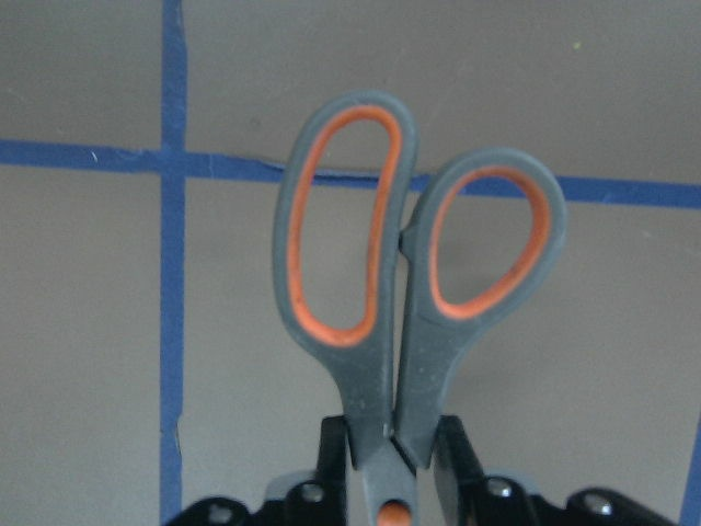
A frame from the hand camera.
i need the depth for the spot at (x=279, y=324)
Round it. Looks like 9 in.
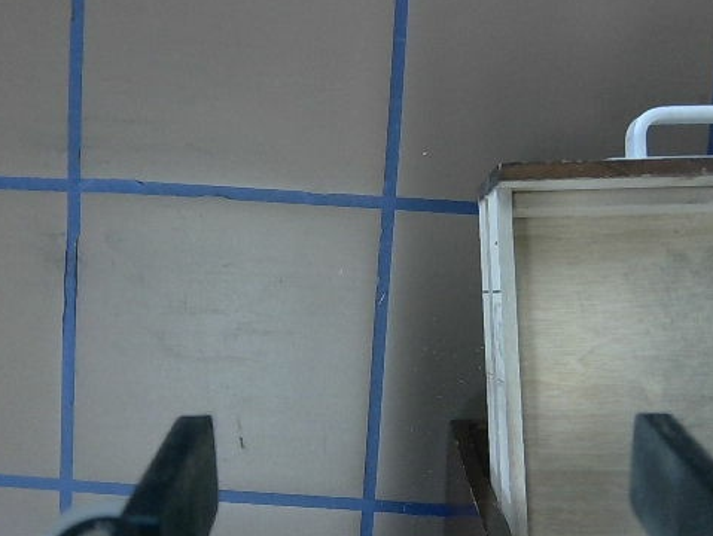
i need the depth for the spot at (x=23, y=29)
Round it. Looks like 20 in.
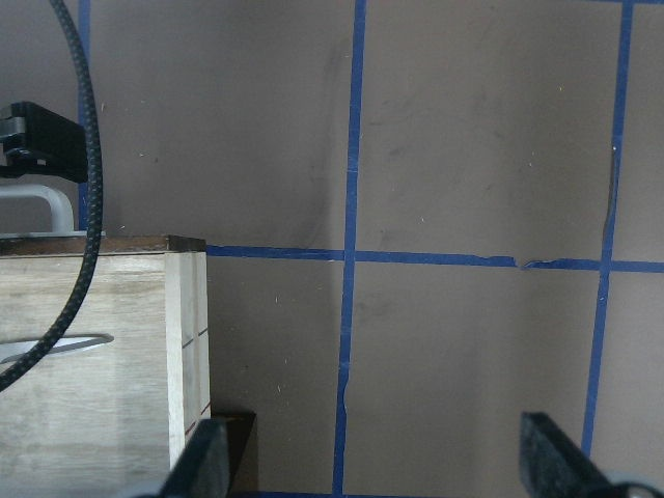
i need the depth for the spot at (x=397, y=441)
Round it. Looks like 18 in.
